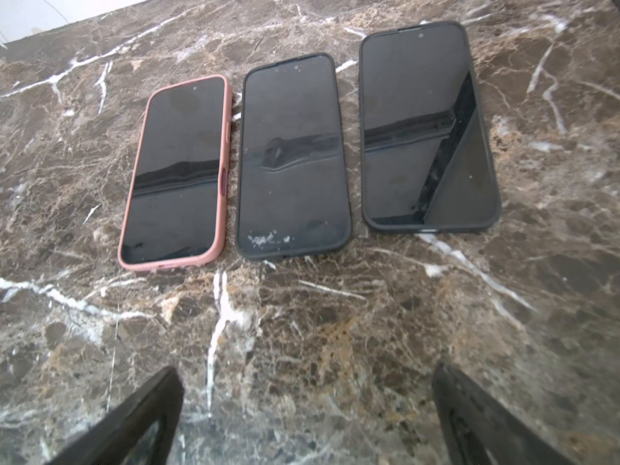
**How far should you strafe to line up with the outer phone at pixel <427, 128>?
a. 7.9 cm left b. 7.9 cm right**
b.

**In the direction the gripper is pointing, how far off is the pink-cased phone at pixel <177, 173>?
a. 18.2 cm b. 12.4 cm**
b.

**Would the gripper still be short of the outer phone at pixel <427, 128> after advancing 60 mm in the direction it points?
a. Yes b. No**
a.

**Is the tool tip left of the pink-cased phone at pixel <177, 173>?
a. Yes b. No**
b.

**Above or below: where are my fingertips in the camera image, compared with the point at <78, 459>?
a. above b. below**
a.

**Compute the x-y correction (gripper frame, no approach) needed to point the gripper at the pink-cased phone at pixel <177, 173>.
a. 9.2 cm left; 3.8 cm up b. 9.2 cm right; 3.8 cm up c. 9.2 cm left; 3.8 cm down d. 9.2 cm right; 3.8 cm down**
a.

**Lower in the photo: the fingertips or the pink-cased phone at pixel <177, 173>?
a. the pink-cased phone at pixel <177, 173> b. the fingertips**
b.

